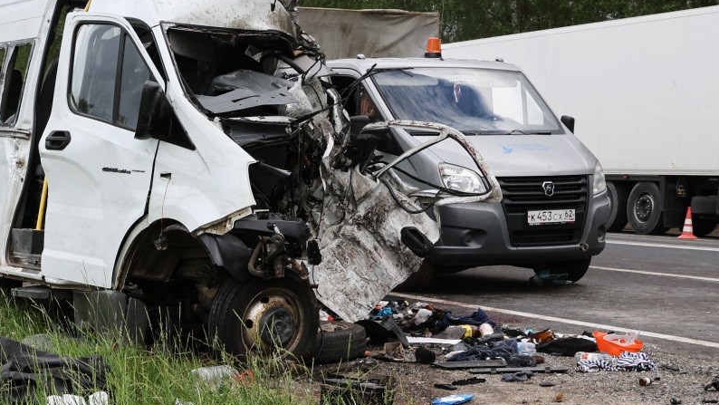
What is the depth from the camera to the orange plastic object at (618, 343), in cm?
706.2
